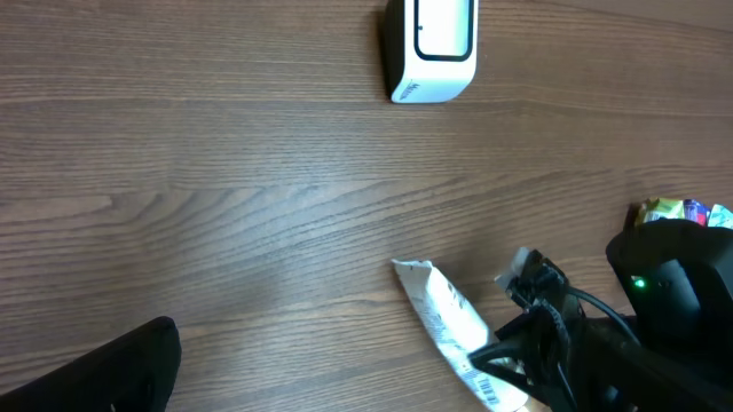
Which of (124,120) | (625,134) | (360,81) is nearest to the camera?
(124,120)

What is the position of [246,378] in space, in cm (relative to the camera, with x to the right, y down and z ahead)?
(-11.4, 15.9, 34.3)

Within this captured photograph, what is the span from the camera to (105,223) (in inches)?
12.52

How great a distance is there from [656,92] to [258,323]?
714mm

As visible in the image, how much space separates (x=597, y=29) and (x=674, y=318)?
517 mm

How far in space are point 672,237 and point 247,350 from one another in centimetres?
35.2

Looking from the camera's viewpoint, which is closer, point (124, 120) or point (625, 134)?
point (124, 120)

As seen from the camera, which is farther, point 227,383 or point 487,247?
point 487,247

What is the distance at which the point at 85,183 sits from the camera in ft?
1.037

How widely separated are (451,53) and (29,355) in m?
0.461

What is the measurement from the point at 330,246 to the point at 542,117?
35.2 cm

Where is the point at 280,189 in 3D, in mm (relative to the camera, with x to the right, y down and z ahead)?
(-90, -18, 375)

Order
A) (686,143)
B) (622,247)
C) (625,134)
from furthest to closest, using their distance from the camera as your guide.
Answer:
(686,143)
(625,134)
(622,247)

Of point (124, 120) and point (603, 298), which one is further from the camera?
point (603, 298)

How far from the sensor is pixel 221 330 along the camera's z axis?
34.0cm

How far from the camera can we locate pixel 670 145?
0.614m

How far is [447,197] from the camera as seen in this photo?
0.445m

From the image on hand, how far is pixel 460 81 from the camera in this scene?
0.405 metres

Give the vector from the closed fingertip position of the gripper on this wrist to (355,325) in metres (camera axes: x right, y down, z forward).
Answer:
(-0.013, 0.089, 0.291)

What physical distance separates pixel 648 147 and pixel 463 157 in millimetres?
361

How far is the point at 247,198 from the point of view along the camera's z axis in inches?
14.28

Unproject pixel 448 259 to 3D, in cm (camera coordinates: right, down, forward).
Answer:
(9.3, 6.1, 43.5)

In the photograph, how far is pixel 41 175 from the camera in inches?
12.05

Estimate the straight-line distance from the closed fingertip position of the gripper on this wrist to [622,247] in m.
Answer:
0.252

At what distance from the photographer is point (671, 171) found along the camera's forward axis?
607 millimetres

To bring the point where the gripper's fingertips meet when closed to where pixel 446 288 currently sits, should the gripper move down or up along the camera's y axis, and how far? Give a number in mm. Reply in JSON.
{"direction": "down", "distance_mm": 48}

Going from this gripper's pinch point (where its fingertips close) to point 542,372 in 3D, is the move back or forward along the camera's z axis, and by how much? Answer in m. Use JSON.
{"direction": "forward", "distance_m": 0.205}
